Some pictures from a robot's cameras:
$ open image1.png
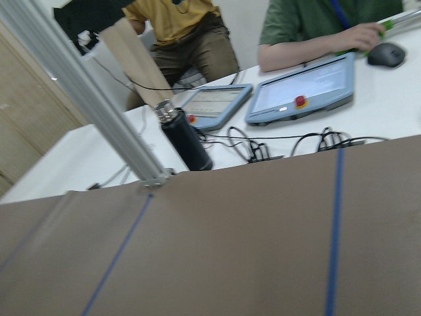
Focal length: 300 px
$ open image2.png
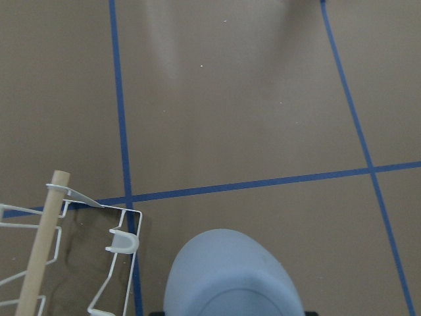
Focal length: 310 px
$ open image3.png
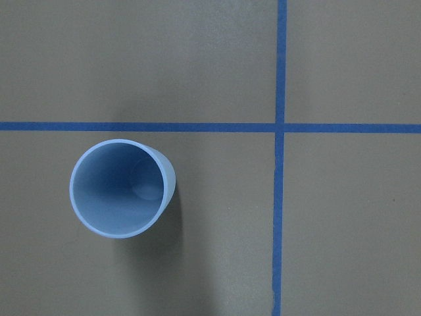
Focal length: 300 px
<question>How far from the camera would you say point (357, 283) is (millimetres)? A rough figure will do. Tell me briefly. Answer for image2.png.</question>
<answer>Close to 474 mm.</answer>
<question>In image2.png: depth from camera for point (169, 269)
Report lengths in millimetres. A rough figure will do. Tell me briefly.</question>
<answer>About 437 mm from the camera.</answer>
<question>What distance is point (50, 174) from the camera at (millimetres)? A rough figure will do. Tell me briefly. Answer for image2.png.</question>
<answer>I'd say 445 mm.</answer>
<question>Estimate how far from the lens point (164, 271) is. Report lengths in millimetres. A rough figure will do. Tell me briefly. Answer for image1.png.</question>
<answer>I'd say 484 mm.</answer>
